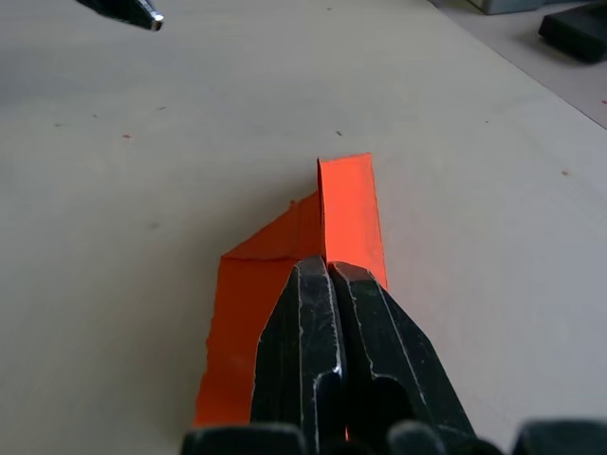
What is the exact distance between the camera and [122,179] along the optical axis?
0.176 m

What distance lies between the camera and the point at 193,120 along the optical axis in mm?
203

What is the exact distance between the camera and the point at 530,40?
0.941 feet

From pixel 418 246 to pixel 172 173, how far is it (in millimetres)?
120

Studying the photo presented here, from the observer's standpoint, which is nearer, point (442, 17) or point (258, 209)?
point (258, 209)

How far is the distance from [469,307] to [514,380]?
0.028 metres

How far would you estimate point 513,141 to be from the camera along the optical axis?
0.677 feet

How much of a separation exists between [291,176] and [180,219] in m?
0.055

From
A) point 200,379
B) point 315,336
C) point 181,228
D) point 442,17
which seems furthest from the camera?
point 442,17

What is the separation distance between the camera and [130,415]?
0.376ft

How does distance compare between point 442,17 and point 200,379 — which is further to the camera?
point 442,17

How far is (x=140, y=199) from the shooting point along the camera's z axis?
6.67 inches

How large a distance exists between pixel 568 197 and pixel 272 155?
0.490 ft

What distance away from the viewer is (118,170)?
0.589ft

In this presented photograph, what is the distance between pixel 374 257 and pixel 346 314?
6.3cm

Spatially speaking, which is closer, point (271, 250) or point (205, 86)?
point (271, 250)

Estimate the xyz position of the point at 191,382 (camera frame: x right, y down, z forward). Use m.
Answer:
(-0.037, 0.052, 0.122)

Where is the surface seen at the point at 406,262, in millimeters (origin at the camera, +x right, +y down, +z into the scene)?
(43, 15, 152)

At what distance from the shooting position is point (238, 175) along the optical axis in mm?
180

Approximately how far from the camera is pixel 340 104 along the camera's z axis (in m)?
0.217

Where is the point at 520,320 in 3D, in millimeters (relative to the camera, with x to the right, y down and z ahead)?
(83, 36, 139)

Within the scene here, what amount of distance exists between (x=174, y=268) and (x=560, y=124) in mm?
232

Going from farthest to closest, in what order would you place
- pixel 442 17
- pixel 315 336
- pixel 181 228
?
1. pixel 442 17
2. pixel 181 228
3. pixel 315 336
